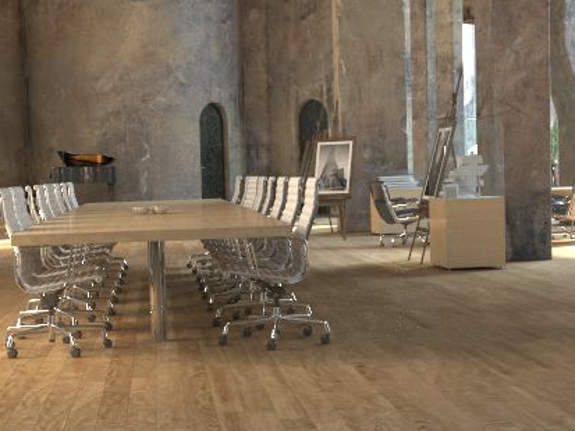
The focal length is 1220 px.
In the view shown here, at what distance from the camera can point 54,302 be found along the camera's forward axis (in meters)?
7.43

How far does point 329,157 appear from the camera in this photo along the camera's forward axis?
61.5 feet

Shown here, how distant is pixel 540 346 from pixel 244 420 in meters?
2.57

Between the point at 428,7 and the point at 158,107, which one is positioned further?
the point at 158,107

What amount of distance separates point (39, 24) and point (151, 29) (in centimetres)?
266

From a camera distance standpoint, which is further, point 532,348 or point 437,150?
point 437,150

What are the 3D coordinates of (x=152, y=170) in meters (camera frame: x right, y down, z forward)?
(-2.93, -0.98, 26.40)

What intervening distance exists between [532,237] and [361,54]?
747 centimetres

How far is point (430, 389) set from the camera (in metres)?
5.91

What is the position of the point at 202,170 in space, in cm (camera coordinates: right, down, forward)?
(-189, -100, 2717)

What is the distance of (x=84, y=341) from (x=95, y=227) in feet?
2.82

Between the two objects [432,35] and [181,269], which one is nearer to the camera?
[181,269]

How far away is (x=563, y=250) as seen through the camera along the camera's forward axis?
48.8 feet

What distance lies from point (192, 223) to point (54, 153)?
1976 centimetres

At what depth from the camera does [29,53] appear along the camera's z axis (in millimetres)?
27417

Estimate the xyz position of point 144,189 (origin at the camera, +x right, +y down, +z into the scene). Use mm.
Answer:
(-3109, -556, 26374)

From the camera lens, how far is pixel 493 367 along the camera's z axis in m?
6.52

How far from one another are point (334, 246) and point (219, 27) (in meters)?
11.6

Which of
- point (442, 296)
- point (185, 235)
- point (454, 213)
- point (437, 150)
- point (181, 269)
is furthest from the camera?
point (437, 150)

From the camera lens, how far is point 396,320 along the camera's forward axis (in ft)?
28.3

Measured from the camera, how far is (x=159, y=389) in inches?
238

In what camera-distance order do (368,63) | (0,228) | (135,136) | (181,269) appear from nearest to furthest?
(181,269), (368,63), (0,228), (135,136)

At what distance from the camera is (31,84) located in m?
27.4
